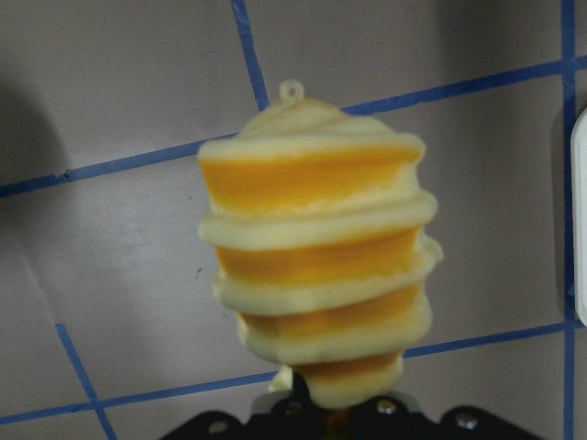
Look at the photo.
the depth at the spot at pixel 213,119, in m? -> Approx. 0.348 m.
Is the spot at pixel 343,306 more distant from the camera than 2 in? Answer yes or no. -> Yes.
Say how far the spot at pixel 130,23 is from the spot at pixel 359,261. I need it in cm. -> Approx. 30.7 cm.
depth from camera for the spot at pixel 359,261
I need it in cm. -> Approx. 10.4 cm.
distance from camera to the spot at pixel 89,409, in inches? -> Approx. 17.8 in.
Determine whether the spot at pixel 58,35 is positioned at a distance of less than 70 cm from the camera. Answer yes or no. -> Yes.
